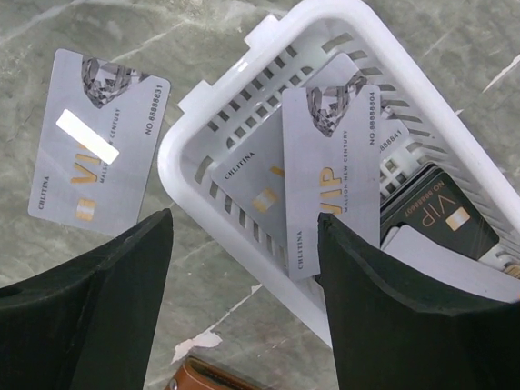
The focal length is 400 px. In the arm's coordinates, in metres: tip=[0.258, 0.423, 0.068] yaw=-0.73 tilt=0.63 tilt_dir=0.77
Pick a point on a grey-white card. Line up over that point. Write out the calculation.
Grey-white card: pixel (106, 99)
Going straight down, the gripper lands at: (241, 186)
Offset right in the picture ≈ -0.064 m
Offset up in the picture ≈ 0.042 m
Picture right, in the arm's axes = (cos(yaw), sin(yaw)) = (cos(-0.73), sin(-0.73)) = (0.745, -0.667)
Picture up, in the arm's axes = (-sin(yaw), cos(yaw)) = (0.667, 0.745)
Move = offset right * picture right + offset up * picture up = -0.064 * (0.745, -0.667) + 0.042 * (0.667, 0.745) = (-0.020, 0.074) m
Target = tip + move = (0.258, 0.423) + (-0.020, 0.074) = (0.238, 0.497) m
Length of the move = sqrt((-0.020)^2 + 0.074^2) = 0.077 m
Lined up to begin with (within 0.02 m)? 0.077 >= 0.02, so no
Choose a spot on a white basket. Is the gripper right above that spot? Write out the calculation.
White basket: pixel (331, 25)
Going straight down, the gripper lands at: (241, 186)
Offset right in the picture ≈ 0.037 m
Offset up in the picture ≈ 0.072 m
Picture right, in the arm's axes = (cos(yaw), sin(yaw)) = (cos(-0.73), sin(-0.73)) = (0.745, -0.667)
Picture up, in the arm's axes = (-sin(yaw), cos(yaw)) = (0.667, 0.745)
Move = offset right * picture right + offset up * picture up = 0.037 * (0.745, -0.667) + 0.072 * (0.667, 0.745) = (0.076, 0.029) m
Target = tip + move = (0.258, 0.423) + (0.076, 0.029) = (0.334, 0.452) m
Length of the move = sqrt(0.076^2 + 0.029^2) = 0.081 m
Lined up (within 0.02 m)? 0.081 >= 0.02, so no
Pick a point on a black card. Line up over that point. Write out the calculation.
Black card: pixel (433, 207)
Going straight down, the gripper lands at: (241, 186)
Offset right in the picture ≈ 0.098 m
Offset up in the picture ≈ -0.013 m
Picture right, in the arm's axes = (cos(yaw), sin(yaw)) = (cos(-0.73), sin(-0.73)) = (0.745, -0.667)
Picture up, in the arm's axes = (-sin(yaw), cos(yaw)) = (0.667, 0.745)
Move = offset right * picture right + offset up * picture up = 0.098 * (0.745, -0.667) + (-0.013) * (0.667, 0.745) = (0.064, -0.075) m
Target = tip + move = (0.258, 0.423) + (0.064, -0.075) = (0.322, 0.348) m
Length of the move = sqrt(0.064^2 + (-0.075)^2) = 0.099 m
Lined up to begin with (within 0.02 m)? 0.099 >= 0.02, so no
